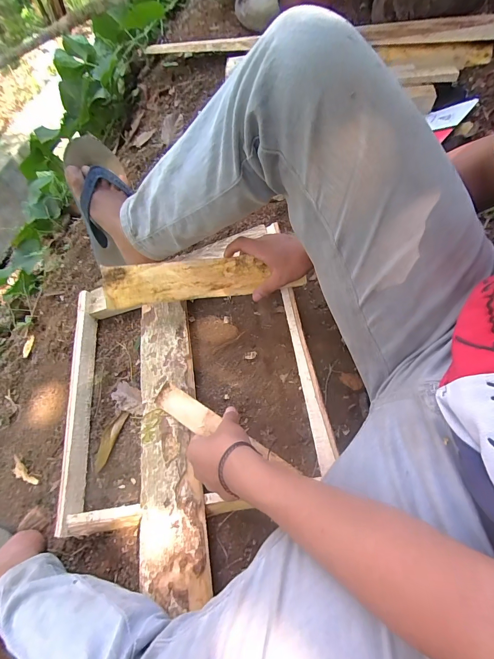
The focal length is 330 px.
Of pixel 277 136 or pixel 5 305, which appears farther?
pixel 5 305

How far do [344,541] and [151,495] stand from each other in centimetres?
28.5

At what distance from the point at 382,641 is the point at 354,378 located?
30.6 cm

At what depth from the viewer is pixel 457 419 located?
25.9 centimetres

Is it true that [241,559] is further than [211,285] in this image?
No

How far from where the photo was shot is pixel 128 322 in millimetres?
677

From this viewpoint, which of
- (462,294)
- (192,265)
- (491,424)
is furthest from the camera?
(192,265)

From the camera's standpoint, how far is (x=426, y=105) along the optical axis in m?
0.727

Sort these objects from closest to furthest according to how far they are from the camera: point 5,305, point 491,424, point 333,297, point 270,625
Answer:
point 491,424 → point 270,625 → point 333,297 → point 5,305

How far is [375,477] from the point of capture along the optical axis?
31.8cm

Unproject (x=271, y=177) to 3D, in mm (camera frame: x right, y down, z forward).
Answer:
(24, -149, 322)

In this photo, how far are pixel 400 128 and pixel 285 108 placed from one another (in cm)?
9.6

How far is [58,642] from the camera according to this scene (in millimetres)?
341

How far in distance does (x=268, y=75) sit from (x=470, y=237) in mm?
230

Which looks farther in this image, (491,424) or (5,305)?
(5,305)

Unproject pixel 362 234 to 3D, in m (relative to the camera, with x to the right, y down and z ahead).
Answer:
(0.109, -0.089, 0.308)

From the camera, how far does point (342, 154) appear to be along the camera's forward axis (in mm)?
271

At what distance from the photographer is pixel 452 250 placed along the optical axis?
0.305m

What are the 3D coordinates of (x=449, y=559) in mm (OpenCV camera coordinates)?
(133, 152, 216)

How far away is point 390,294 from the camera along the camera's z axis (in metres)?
0.323

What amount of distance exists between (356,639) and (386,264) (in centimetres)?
30.5

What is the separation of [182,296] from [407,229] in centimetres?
33.7

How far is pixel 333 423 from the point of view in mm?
476
